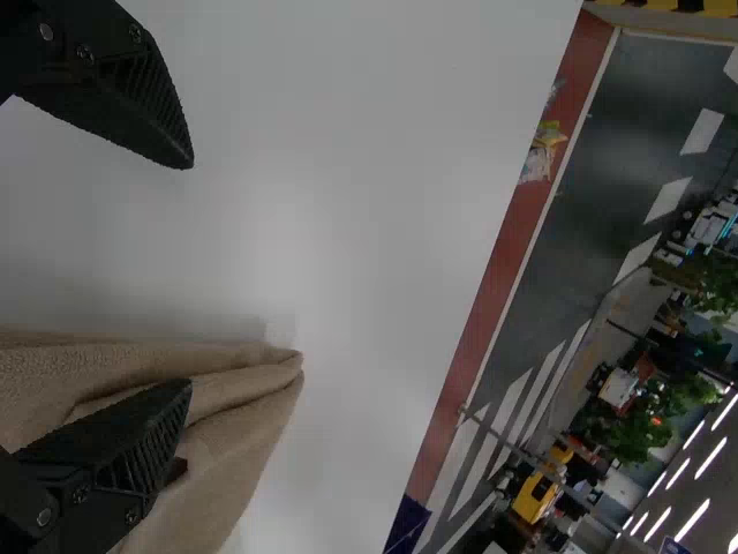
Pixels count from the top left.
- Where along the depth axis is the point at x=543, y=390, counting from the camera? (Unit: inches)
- 241.4 in
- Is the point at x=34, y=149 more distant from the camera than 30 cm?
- no
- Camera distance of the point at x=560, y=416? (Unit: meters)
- 8.170 m
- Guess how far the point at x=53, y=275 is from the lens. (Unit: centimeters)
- 22.2 cm
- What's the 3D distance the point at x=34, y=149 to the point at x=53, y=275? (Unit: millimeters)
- 63 mm
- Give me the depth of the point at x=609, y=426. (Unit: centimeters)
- 965.6 cm
